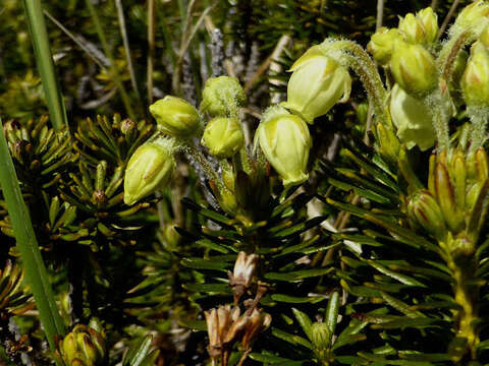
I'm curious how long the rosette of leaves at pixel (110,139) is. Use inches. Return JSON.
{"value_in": 0.4}

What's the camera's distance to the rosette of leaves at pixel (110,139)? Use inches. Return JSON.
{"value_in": 4.4}

